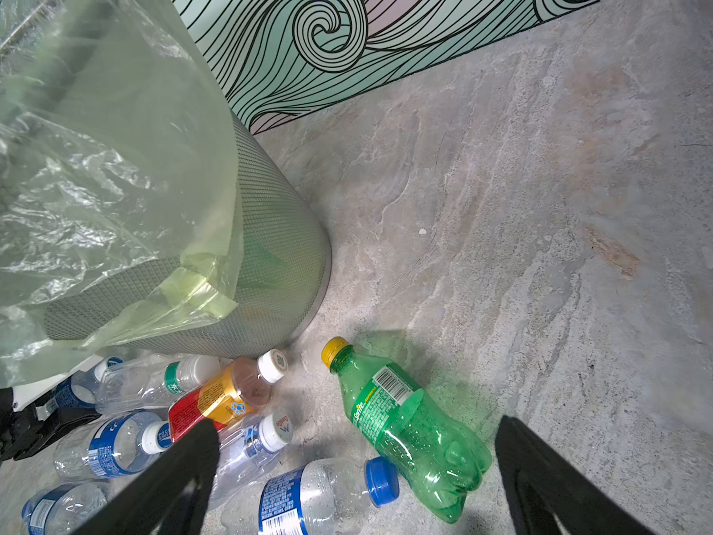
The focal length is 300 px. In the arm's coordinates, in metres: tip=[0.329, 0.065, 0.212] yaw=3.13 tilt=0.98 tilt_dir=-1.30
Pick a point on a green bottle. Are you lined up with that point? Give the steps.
Green bottle: at (411, 430)
Going straight down, the gripper lands at: (432, 431)
Error right in the picture ≈ -0.015 m
Error up in the picture ≈ 0.001 m
Picture right, in the arm's axes = (cos(yaw), sin(yaw)) = (cos(3.13), sin(3.13)) = (-1.000, 0.012)
Picture up, in the arm's axes = (-sin(yaw), cos(yaw)) = (-0.012, -1.000)
Move = error right × picture right + error up × picture up = -0.015 × (-1.000, 0.012) + 0.001 × (-0.012, -1.000) = (0.015, -0.001) m
Target = tip + move = (0.329, 0.065) + (0.015, -0.001) = (0.344, 0.064) m
Length of the move = √(0.015² + (-0.001)²) = 0.015 m
Lined up (within 0.02 m)? 0.015 < 0.02, so yes
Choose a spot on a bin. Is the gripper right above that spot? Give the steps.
Bin: at (277, 241)
Going straight down, the gripper lands at: (432, 431)
Error right in the picture ≈ -0.117 m
Error up in the picture ≈ 0.146 m
Picture right, in the arm's axes = (cos(yaw), sin(yaw)) = (cos(3.13), sin(3.13)) = (-1.000, 0.012)
Picture up, in the arm's axes = (-sin(yaw), cos(yaw)) = (-0.012, -1.000)
Move = error right × picture right + error up × picture up = -0.117 × (-1.000, 0.012) + 0.146 × (-0.012, -1.000) = (0.115, -0.147) m
Target = tip + move = (0.329, 0.065) + (0.115, -0.147) = (0.444, -0.082) m
Length of the move = √(0.115² + (-0.147)²) = 0.187 m
Lined up (within 0.02 m)? 0.187 ≥ 0.02, so no
